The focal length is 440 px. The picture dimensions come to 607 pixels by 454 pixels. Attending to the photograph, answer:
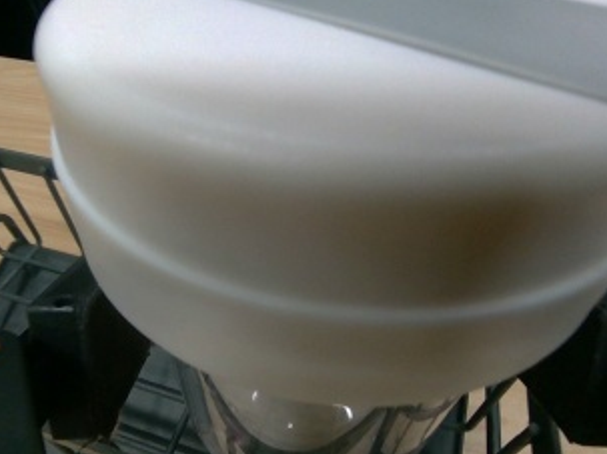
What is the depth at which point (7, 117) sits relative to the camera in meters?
0.377

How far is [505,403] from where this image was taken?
20.9 cm

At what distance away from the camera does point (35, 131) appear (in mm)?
361

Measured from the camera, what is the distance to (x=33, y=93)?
0.408 m

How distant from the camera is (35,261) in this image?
0.201m

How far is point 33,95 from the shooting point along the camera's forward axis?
404 millimetres

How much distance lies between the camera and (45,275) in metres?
0.203
